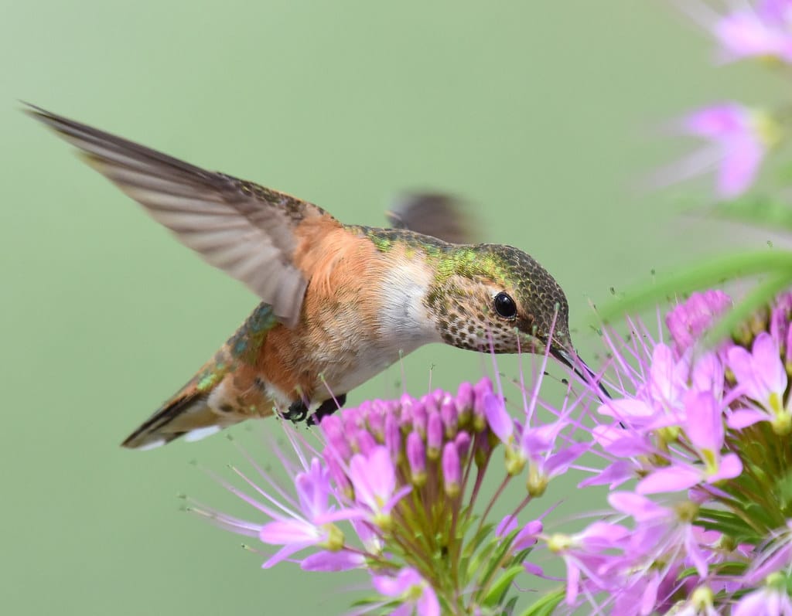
| 3D dist the spot at column 420, row 268 to the hummingbird at column 322, row 291 | 1.8 cm |
| 3D dist the spot at column 519, row 263 to the spot at column 667, row 437 | 6.2 cm |
| the hummingbird at column 322, row 291 distance to camera | 26.0 cm |
| farther from camera (the spot at column 519, row 263 vs the spot at column 667, row 437) | the spot at column 519, row 263 |
| depth excess of the spot at column 420, row 268 over the spot at column 312, row 484 | 6.7 cm |
